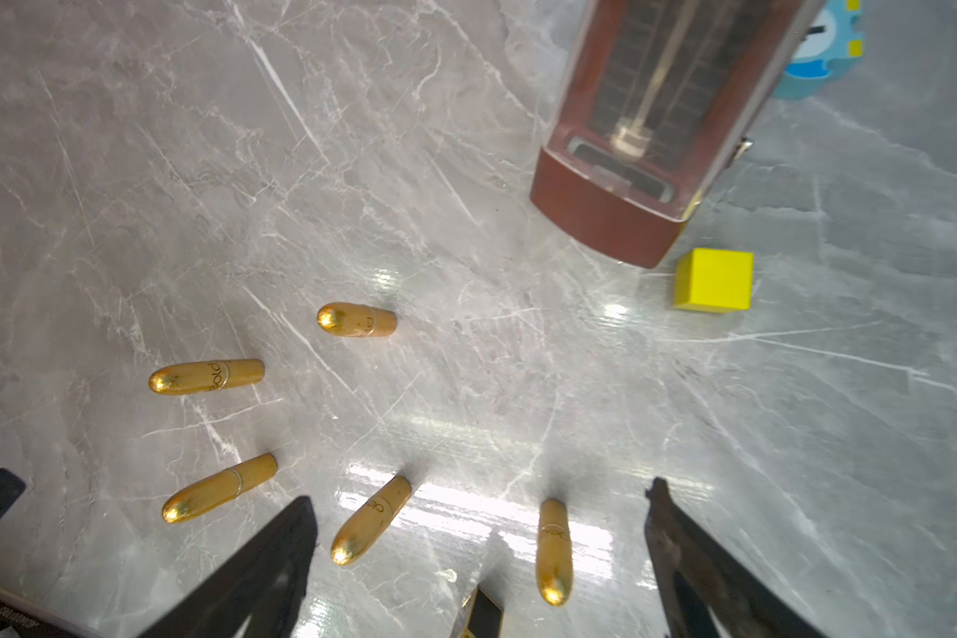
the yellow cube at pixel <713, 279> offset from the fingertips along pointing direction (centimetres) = 11.8
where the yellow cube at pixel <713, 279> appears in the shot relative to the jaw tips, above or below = above
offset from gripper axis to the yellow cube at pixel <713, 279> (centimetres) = right 12.4 and up 1.6
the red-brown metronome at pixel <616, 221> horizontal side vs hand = right
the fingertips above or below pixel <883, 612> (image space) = above
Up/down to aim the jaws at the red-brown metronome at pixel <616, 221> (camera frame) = up
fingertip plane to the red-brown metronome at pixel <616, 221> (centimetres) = 12.8
